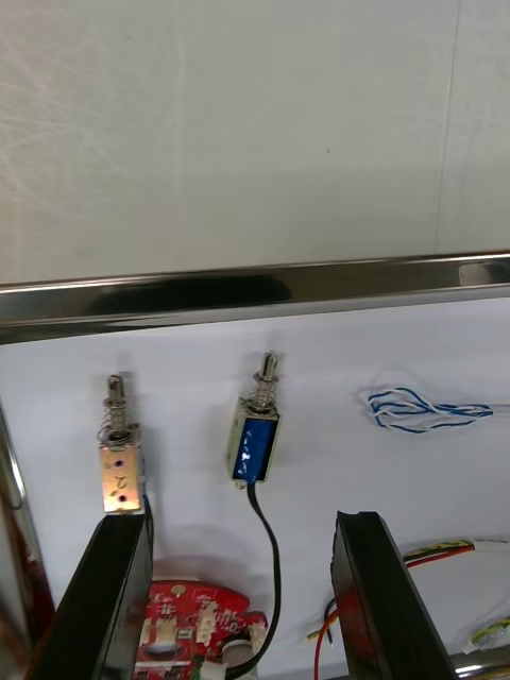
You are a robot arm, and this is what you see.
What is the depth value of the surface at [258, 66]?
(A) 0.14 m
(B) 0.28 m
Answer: A
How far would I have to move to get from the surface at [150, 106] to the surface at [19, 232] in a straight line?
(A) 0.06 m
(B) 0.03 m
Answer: A
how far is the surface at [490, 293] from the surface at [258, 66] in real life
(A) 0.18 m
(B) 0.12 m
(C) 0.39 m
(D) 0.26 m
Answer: B
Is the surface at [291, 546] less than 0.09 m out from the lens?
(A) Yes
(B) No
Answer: B
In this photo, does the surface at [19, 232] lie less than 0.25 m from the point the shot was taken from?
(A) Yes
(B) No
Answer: A
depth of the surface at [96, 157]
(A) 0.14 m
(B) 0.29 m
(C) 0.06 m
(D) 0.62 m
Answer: A
